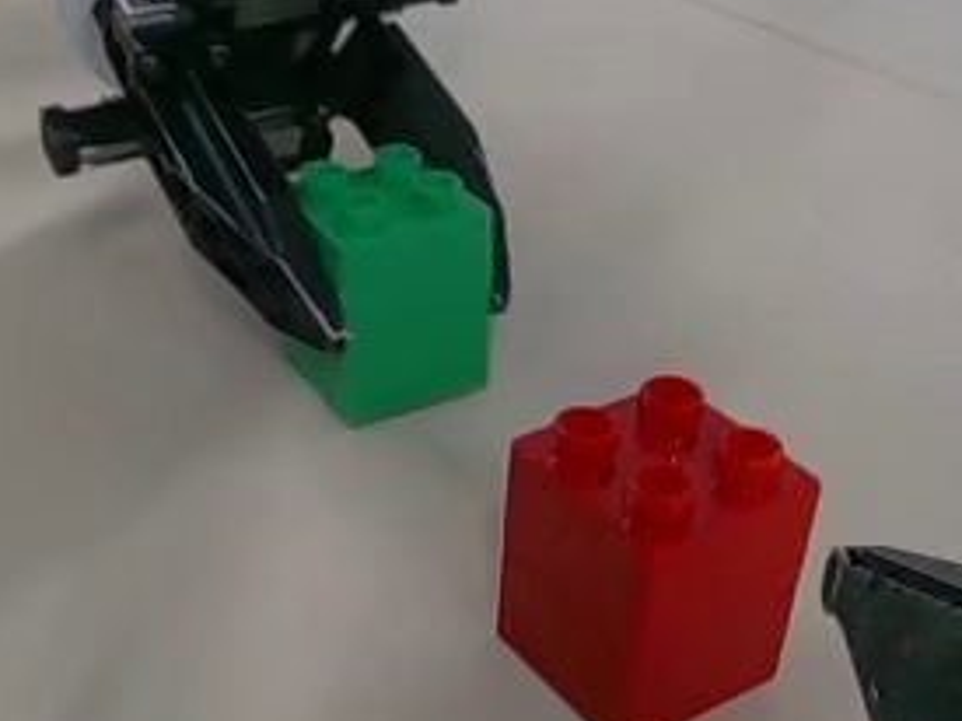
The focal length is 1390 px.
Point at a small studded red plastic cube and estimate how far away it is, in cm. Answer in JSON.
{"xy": [655, 516], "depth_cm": 17.8}
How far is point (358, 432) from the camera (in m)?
0.266
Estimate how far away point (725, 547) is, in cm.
18.2
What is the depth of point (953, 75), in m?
0.405
